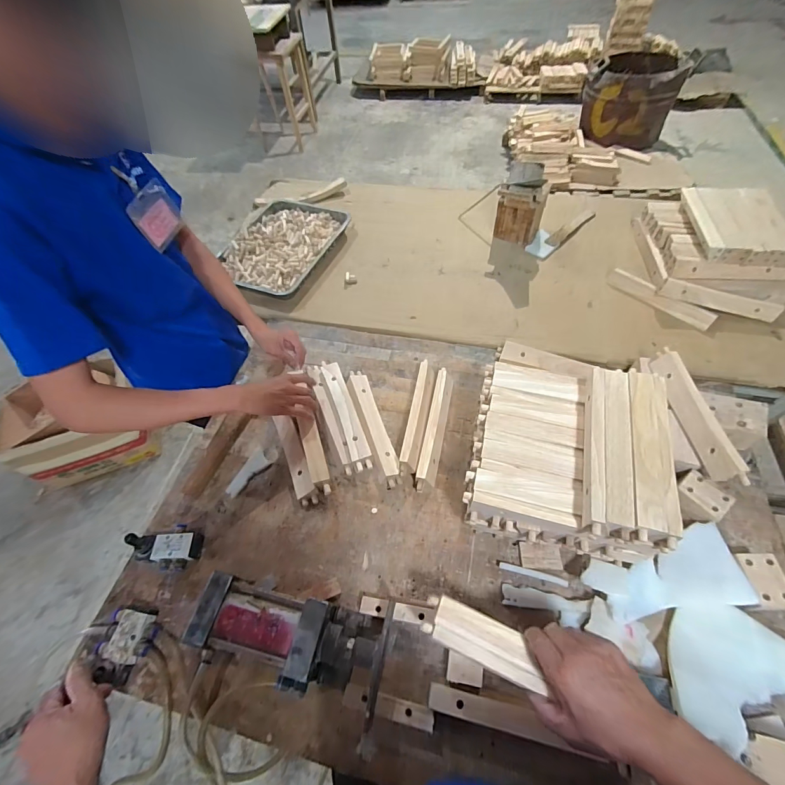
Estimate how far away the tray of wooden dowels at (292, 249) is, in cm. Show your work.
Edge pixels: (314, 204), (246, 289)
True size: about 31.5 cm
Apparent size = sqrt((314 - 246)^2 + (289 - 204)^2) = 109 px
Focal length: about 380 px
Depth = focal length * true size / apparent size = 380 * 31.5 / 109 = 109.8 cm
